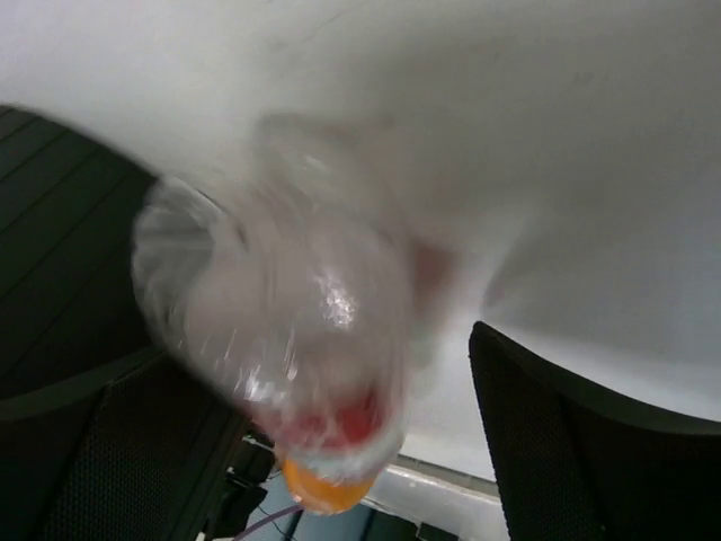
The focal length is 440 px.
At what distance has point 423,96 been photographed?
0.290 ft

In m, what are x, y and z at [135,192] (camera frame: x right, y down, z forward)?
(-0.083, -0.031, 0.161)

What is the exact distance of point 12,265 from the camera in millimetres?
135

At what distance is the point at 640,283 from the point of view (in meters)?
0.106

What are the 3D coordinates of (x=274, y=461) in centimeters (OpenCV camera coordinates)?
(-13.5, 28.8, 68.7)

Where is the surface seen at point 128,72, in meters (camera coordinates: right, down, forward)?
(-0.064, -0.056, 0.120)

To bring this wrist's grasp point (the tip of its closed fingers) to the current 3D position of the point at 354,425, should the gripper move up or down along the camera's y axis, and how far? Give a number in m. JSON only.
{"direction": "down", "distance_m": 0.022}

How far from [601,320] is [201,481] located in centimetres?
15.4

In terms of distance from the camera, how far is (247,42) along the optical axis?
9.5cm

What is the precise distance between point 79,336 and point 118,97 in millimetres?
75

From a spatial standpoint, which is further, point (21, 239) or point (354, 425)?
point (21, 239)

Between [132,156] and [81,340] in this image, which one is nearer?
[81,340]

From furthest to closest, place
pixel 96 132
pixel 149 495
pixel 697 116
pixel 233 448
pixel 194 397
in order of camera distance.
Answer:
1. pixel 233 448
2. pixel 96 132
3. pixel 194 397
4. pixel 149 495
5. pixel 697 116

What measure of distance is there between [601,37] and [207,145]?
0.349 ft

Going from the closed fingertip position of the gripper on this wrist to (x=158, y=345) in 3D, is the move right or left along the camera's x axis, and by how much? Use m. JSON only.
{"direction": "left", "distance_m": 0.047}

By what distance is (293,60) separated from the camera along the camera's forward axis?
3.71 inches

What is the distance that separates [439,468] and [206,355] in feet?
1.160

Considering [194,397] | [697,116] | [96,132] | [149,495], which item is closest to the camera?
[697,116]

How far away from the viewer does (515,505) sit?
102 millimetres

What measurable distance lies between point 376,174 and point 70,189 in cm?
11.1

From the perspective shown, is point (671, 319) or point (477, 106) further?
point (671, 319)

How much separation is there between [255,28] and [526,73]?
0.183 feet

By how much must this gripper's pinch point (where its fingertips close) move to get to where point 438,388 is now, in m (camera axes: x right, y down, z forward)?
(0.046, 0.040, 0.076)

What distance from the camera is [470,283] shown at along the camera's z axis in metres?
0.136

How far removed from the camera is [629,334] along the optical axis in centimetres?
12.4

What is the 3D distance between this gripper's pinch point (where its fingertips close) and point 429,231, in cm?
4.7

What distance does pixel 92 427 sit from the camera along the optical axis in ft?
0.264
